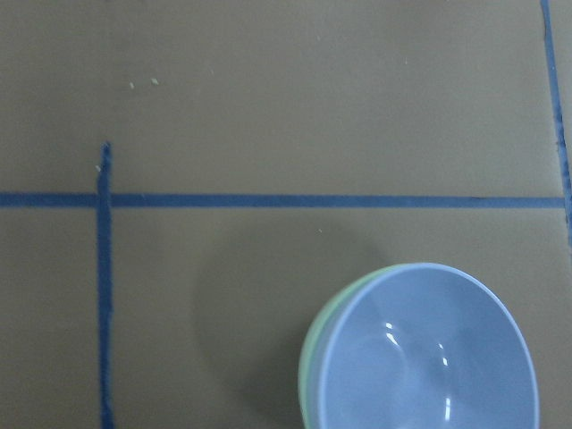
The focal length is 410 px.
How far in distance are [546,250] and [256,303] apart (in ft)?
0.89

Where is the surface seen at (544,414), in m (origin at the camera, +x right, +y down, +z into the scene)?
(0.219, 0.168, 0.349)

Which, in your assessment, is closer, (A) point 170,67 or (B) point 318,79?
(A) point 170,67

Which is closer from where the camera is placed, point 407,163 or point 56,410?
point 56,410

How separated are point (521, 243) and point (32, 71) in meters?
0.43

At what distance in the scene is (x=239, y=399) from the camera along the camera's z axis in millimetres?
306

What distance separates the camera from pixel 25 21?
31.2 cm

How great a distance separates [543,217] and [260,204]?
26.5 cm

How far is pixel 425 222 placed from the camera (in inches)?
14.08

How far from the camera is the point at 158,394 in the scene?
0.30m

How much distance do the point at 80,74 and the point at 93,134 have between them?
4.8 centimetres

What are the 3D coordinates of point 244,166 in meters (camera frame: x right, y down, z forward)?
(-0.033, -0.040, 0.333)

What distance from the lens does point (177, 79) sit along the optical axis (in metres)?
0.33

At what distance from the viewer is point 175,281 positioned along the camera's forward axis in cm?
30.9

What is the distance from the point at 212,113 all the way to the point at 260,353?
7.56 inches

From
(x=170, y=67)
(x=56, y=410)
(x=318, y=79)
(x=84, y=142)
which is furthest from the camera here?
(x=318, y=79)

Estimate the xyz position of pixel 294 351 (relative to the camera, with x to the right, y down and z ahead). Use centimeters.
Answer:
(0.6, 10.4, 31.9)

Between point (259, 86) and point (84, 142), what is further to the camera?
point (259, 86)

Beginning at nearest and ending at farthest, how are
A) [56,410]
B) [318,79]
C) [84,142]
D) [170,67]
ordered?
1. [56,410]
2. [84,142]
3. [170,67]
4. [318,79]

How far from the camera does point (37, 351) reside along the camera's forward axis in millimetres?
285

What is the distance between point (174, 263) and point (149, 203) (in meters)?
0.05

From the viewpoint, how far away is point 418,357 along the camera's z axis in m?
0.33

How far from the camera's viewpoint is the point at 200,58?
0.34 meters
